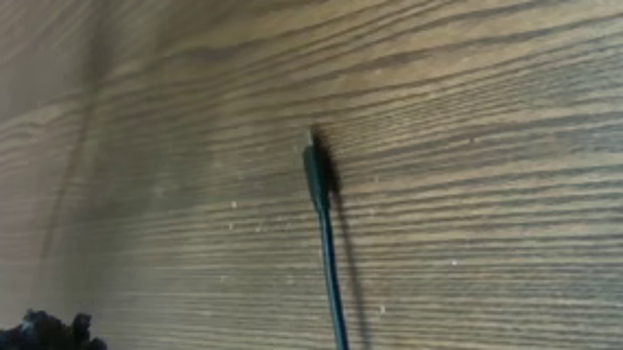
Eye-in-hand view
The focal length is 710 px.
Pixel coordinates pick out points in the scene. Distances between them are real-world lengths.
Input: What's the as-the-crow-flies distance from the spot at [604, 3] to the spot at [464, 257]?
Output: Somewhere around 4.0 in.
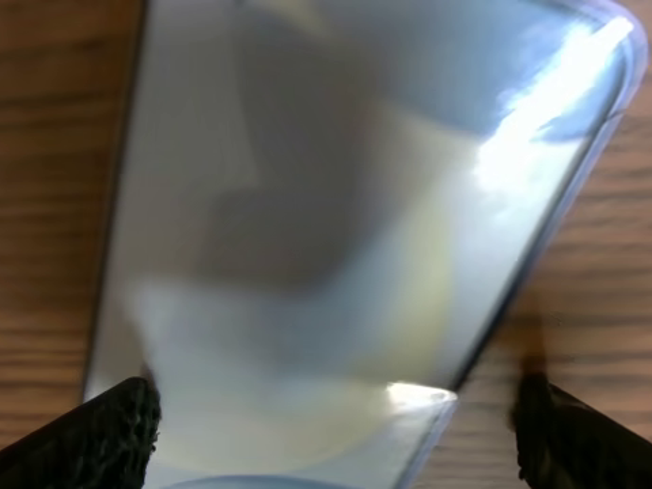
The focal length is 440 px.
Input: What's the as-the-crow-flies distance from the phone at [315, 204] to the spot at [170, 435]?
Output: Somewhere around 2.8 in.
